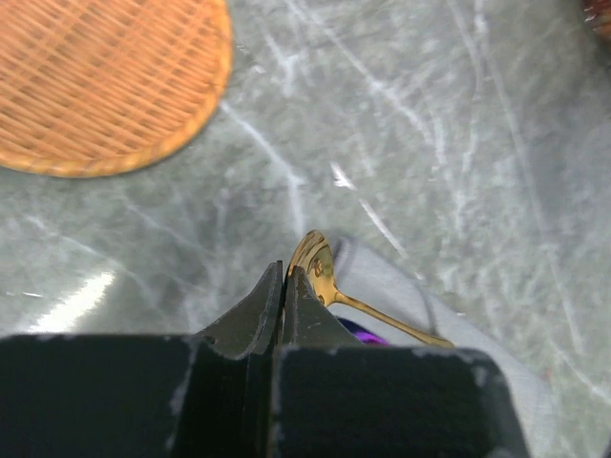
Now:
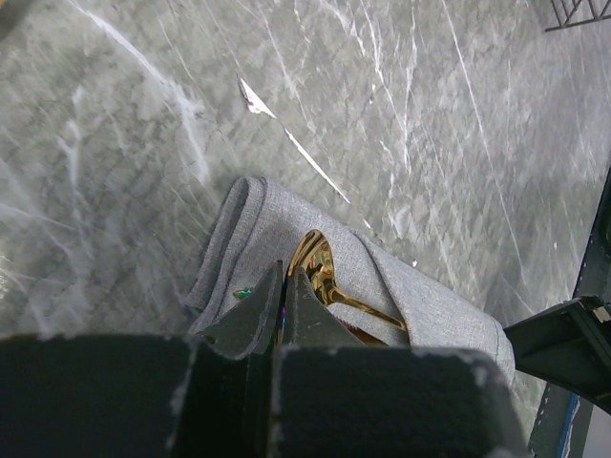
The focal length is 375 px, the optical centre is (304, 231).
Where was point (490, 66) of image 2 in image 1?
[548, 150]
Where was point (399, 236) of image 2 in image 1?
[447, 289]
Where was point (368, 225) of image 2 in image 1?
[420, 277]
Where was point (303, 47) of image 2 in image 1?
[379, 139]
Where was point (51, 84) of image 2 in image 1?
[215, 165]
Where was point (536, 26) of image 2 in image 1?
[600, 114]
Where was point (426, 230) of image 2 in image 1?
[472, 287]
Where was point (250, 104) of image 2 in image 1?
[336, 180]
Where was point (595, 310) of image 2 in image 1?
out of view
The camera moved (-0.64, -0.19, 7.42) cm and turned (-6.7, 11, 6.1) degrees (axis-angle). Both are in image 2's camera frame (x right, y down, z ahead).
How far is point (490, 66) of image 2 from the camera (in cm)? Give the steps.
In image 1: (548, 150)
Lens distortion: small
With the camera's turn undone = (548, 150) rotated by (6.7, -11, -6.1) degrees = (451, 92)
Parallax in x = 451 − 490 = -39 px
Pixels from centre = 451 − 304 = 147 px
Depth = (focal length × move right − pixels from centre × move ahead) ÷ parallax = (375 × (-0.64) − 147 × 7.42) ÷ (-39) = (-240 − 1090.74) ÷ (-39) = -1330.74 ÷ (-39) = 34.1 cm
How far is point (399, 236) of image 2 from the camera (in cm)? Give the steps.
In image 1: (447, 289)
Lens distortion: small
With the camera's turn undone = (447, 289) rotated by (6.7, -11, -6.1) degrees = (371, 232)
Parallax in x = 371 − 399 = -28 px
Pixels from centre = 371 − 304 = 67 px
Depth = (focal length × move right − pixels from centre × move ahead) ÷ parallax = (375 × (-0.64) − 67 × 7.42) ÷ (-28) = (-240 − 497.14) ÷ (-28) = -737.14 ÷ (-28) = 26.3 cm
